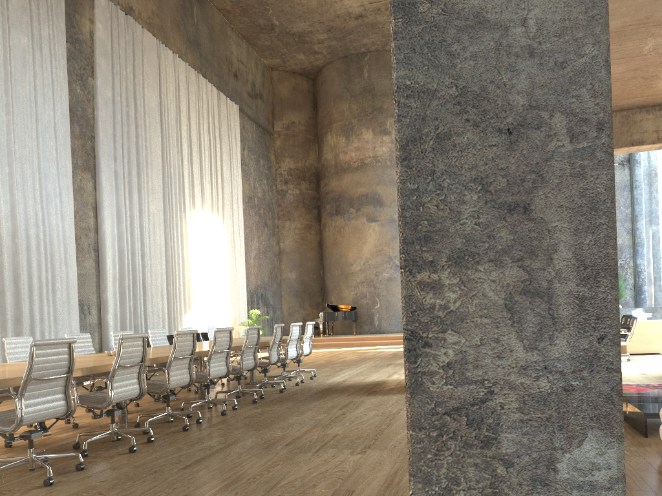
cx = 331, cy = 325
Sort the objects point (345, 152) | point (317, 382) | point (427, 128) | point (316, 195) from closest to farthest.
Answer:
1. point (427, 128)
2. point (317, 382)
3. point (345, 152)
4. point (316, 195)

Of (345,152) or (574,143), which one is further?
(345,152)

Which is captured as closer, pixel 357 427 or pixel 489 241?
pixel 489 241

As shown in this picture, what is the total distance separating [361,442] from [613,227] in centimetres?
396

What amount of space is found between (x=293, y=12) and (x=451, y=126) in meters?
20.9

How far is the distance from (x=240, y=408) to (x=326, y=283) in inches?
692

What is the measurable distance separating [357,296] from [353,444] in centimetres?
1826

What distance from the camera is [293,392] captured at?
8430 millimetres

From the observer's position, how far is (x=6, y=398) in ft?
17.4

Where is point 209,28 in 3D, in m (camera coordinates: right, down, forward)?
(-3.95, -9.63, 18.43)

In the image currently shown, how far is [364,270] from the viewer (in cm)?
2279

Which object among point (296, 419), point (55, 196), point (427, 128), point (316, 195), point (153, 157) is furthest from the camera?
point (316, 195)

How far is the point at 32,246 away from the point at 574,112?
11.3 meters

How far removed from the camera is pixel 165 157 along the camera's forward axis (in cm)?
1516

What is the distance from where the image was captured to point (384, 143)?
2256 cm

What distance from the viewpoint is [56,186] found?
11.3 meters

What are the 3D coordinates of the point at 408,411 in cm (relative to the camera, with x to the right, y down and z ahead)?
(17, 20, 128)

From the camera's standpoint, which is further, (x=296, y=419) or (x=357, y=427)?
(x=296, y=419)

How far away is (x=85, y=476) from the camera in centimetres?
417

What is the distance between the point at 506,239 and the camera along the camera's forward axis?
121 centimetres

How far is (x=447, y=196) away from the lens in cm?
124

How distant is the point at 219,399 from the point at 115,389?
208 cm

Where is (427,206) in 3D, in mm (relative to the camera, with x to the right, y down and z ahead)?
(212, -261, 1256)
